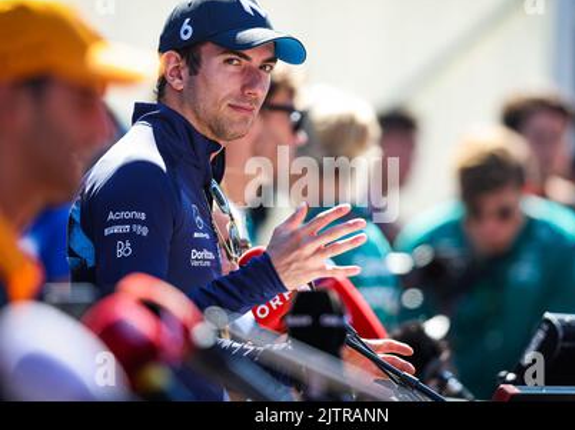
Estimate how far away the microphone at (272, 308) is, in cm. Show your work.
Opposite edges: (257, 246), (280, 332)
Physical span across the line of sight ≈ 20.3 cm
Apparent span = √((280 - 257)² + (332 - 246)²) = 89 px
Focal length ≈ 3000 px
Distance from the camera = focal length · physical span / apparent span = 3000 · 20.3 / 89 = 684.3 cm
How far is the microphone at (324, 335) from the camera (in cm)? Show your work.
Opposite edges: (312, 288), (333, 399)
Physical span across the line of sight ≈ 20.3 cm
Apparent span = √((333 - 312)² + (399 - 288)²) = 113 px
Distance from the camera = focal length · physical span / apparent span = 3000 · 20.3 / 113 = 538.9 cm
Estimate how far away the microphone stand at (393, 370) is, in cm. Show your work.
Opposite edges: (345, 326), (443, 401)
Physical span across the line of sight ≈ 27.0 cm
Apparent span = √((443 - 345)² + (401 - 326)²) = 123 px
Distance from the camera = focal length · physical span / apparent span = 3000 · 27.0 / 123 = 658.5 cm
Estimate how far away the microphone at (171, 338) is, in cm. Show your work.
Opposite edges: (133, 274), (275, 400)
Physical span across the line of sight ≈ 30.1 cm
Apparent span = √((275 - 133)² + (400 - 274)²) = 190 px
Distance from the camera = focal length · physical span / apparent span = 3000 · 30.1 / 190 = 475.3 cm
